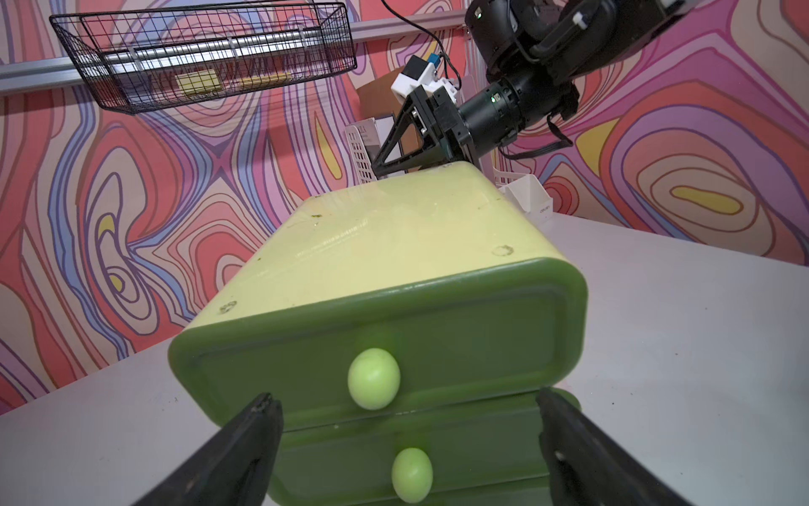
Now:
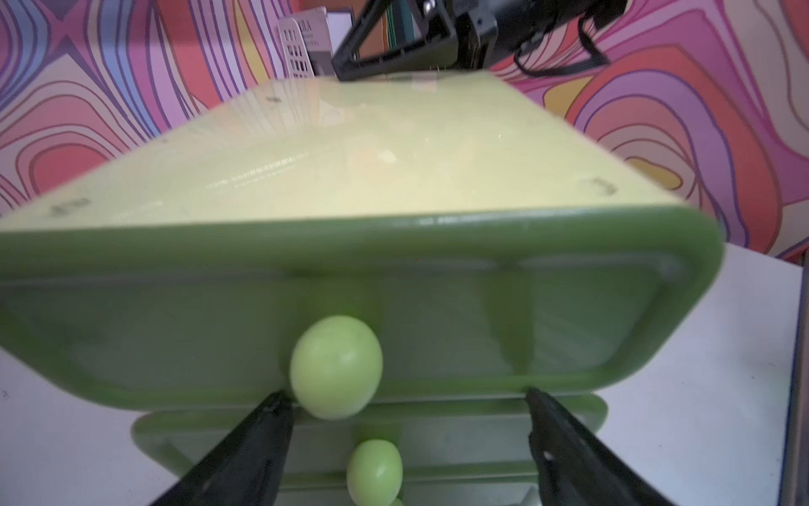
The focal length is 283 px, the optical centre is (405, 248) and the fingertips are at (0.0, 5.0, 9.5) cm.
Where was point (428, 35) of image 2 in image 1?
[424, 146]
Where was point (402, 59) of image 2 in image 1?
[411, 160]
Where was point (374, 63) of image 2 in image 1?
[395, 165]
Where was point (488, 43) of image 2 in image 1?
[468, 145]
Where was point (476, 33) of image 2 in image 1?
[457, 140]
